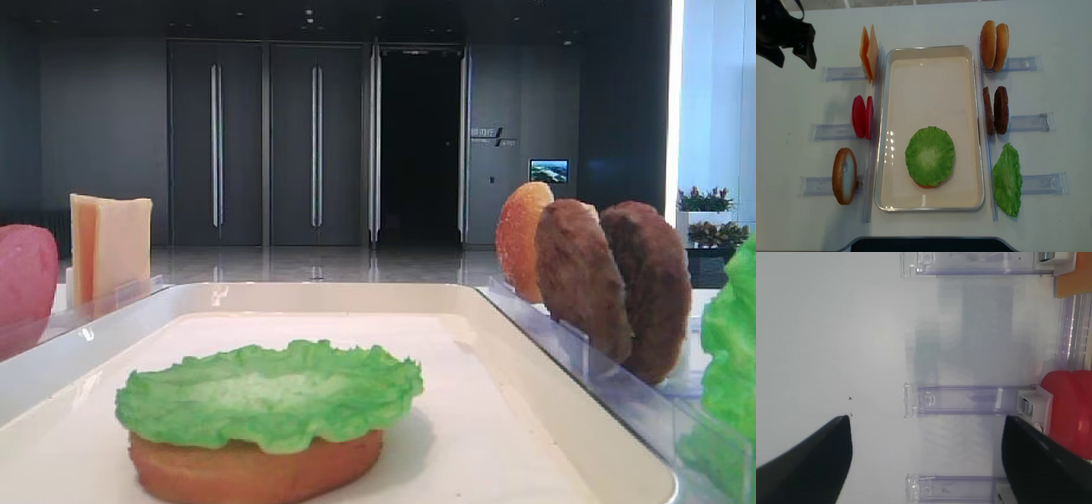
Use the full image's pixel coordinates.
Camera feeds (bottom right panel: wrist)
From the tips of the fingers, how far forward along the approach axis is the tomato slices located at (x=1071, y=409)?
83 mm.
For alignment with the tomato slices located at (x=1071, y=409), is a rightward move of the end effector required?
Yep.
